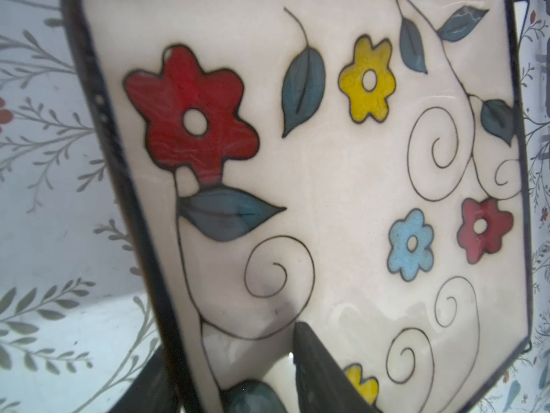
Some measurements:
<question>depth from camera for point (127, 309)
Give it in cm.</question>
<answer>10.2</answer>
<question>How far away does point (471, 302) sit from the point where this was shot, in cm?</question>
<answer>15.9</answer>
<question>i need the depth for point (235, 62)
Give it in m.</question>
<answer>0.078</answer>
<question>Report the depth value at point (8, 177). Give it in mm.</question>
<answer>79</answer>
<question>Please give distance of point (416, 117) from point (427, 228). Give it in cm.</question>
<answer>5.6</answer>
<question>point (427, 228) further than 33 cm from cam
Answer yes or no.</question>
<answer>No.</answer>
